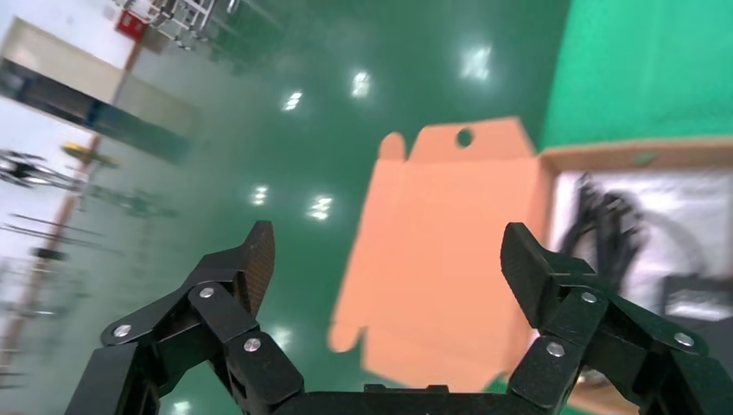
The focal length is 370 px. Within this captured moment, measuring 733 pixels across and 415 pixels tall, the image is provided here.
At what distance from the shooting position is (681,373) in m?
0.083

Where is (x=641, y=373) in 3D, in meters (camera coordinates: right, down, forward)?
(0.073, 0.043, 0.099)

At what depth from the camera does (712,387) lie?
8.0 centimetres

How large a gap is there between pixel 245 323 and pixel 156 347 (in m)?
0.023

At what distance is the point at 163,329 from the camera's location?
9.8 cm

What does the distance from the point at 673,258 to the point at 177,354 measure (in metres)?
0.330

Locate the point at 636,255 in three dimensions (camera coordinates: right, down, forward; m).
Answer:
(0.214, 0.037, 0.292)

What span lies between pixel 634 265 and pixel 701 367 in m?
0.247

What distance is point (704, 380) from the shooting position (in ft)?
0.268

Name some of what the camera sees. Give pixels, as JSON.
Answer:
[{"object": "lid", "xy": [449, 258]}]

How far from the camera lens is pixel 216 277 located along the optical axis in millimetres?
117

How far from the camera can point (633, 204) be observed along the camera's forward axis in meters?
0.302

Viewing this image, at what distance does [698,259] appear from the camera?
26.8 centimetres

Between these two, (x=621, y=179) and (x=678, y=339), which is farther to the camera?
(x=621, y=179)

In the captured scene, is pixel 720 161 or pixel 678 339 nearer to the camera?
pixel 678 339

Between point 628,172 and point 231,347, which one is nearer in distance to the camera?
point 231,347

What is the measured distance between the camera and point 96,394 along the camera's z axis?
0.075m

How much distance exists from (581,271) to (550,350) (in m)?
0.046
